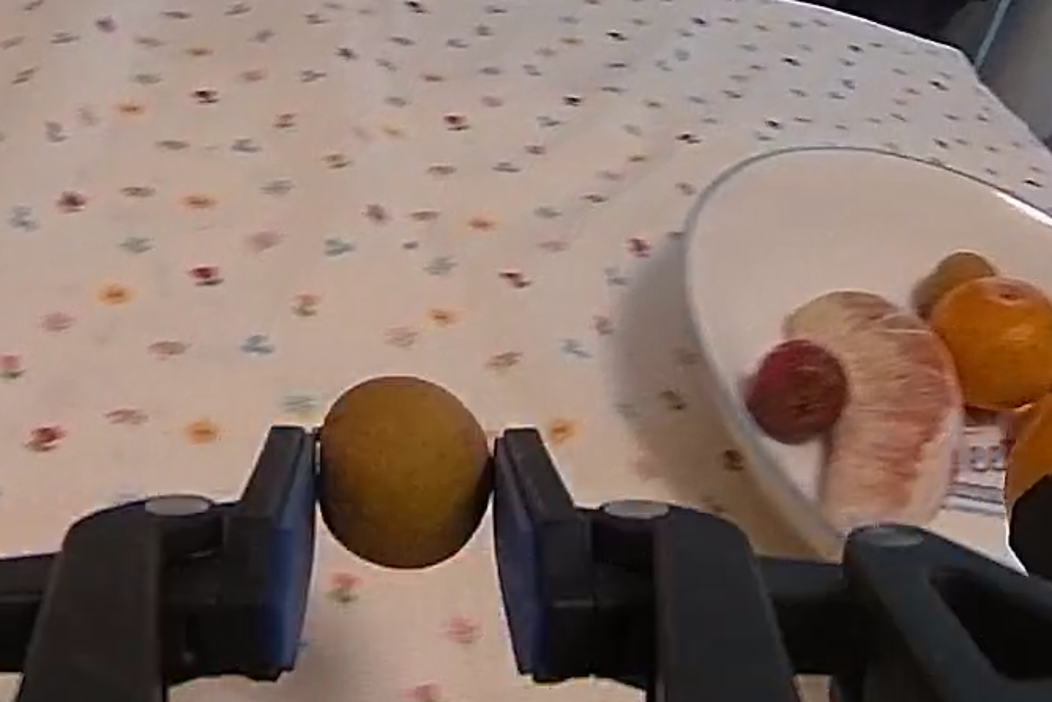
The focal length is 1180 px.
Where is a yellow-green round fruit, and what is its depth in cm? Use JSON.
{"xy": [401, 451], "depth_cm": 14.3}
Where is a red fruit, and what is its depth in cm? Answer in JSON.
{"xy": [795, 395], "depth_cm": 28.9}
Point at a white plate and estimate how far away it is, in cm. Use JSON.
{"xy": [795, 224], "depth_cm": 34.7}
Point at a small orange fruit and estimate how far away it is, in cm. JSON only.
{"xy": [996, 324], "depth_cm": 31.0}
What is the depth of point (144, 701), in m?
0.071
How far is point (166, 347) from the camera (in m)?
0.285
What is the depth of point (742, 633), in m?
0.080
